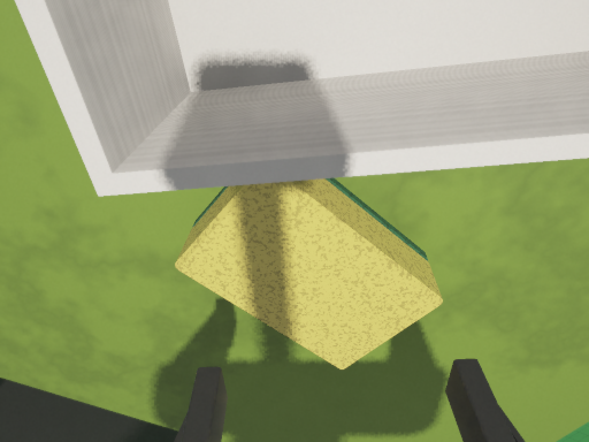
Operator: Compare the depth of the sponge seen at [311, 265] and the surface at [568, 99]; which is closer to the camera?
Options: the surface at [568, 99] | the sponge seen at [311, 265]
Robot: the surface at [568, 99]
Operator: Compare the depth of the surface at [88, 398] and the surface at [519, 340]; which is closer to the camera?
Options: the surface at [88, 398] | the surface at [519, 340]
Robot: the surface at [519, 340]
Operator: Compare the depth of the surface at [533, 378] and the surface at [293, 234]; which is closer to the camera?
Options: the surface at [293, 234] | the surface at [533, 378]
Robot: the surface at [293, 234]
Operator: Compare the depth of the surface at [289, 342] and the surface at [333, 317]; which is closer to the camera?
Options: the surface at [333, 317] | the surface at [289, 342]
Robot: the surface at [333, 317]
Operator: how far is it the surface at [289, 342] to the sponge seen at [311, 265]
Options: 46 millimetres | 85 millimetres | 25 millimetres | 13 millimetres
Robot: 85 millimetres
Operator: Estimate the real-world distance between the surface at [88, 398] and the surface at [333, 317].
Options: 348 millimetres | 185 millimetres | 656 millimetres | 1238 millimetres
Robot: 185 millimetres
